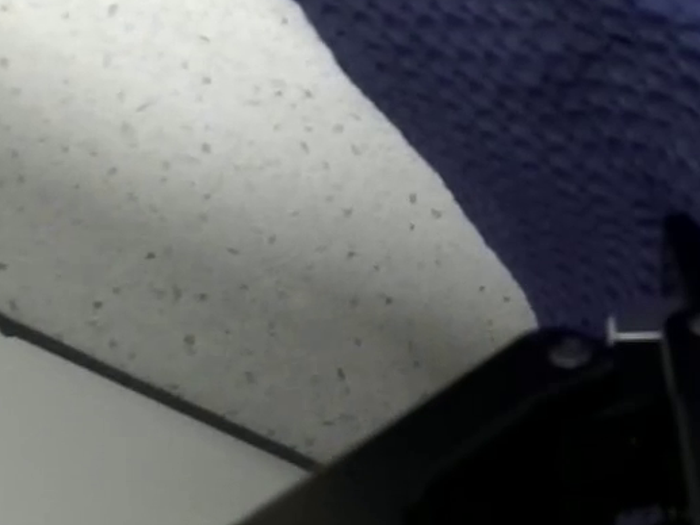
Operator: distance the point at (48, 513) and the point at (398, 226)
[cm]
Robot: Close to 10.7 centimetres.
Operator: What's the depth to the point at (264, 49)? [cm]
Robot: Its depth is about 24.7 centimetres.
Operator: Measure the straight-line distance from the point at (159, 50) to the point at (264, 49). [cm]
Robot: approx 2.6 centimetres
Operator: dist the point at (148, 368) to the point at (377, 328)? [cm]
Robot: Somewhere around 6.7 centimetres.
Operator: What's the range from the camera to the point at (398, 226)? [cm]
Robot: Roughly 26.2 centimetres from the viewpoint.
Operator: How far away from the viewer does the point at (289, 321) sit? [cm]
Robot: I'd estimate 28.3 centimetres.
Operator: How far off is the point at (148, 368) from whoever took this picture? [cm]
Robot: About 29.9 centimetres from the camera.
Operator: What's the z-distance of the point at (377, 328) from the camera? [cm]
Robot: Its depth is about 27.8 centimetres.
